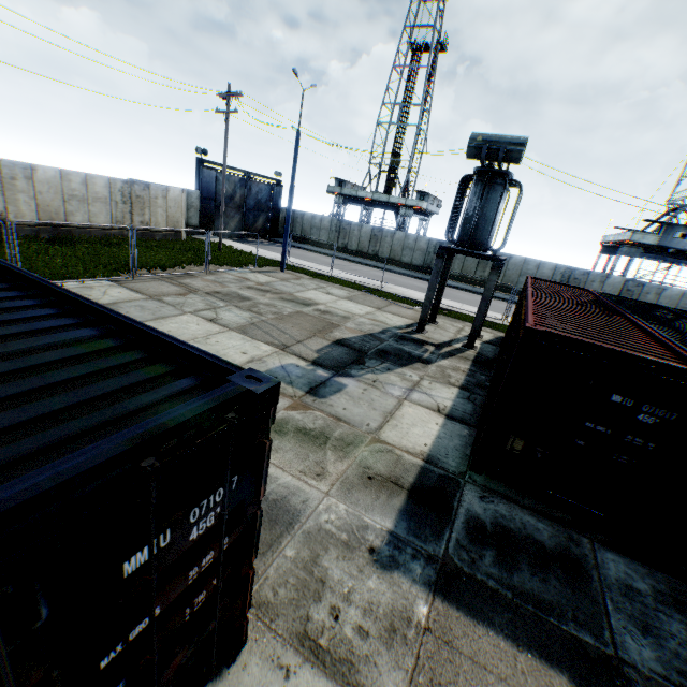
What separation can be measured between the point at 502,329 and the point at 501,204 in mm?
7026

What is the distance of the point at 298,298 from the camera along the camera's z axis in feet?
53.6

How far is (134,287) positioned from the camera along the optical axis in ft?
44.2

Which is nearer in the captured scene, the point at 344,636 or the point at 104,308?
the point at 104,308

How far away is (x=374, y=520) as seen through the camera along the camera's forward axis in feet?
17.0

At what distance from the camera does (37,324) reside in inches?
109

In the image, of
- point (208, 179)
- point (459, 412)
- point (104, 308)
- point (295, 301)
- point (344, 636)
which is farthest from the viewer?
point (208, 179)

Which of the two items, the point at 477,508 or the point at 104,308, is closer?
the point at 104,308

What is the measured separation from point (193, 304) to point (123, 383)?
1153cm

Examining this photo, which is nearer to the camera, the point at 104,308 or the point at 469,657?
the point at 104,308

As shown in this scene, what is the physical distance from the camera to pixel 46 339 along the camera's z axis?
8.48ft

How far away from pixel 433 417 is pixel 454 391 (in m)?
1.94

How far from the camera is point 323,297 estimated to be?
57.1 ft

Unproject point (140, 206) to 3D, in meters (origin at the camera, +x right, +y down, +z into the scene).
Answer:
(-12.96, -8.72, 21.89)

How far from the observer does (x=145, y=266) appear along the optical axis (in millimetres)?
16672

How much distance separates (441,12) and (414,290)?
123 ft

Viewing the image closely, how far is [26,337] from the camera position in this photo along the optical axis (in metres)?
2.60

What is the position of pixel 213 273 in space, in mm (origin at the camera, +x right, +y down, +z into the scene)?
(-6834, -3684, 18000)

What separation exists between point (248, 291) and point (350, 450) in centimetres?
1130

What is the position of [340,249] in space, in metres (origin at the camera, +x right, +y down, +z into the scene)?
(-0.29, -10.25, 37.50)

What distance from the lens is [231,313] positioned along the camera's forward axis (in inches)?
497

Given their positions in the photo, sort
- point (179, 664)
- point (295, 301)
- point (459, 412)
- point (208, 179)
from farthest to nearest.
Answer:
point (208, 179), point (295, 301), point (459, 412), point (179, 664)

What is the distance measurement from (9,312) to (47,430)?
76.5 inches
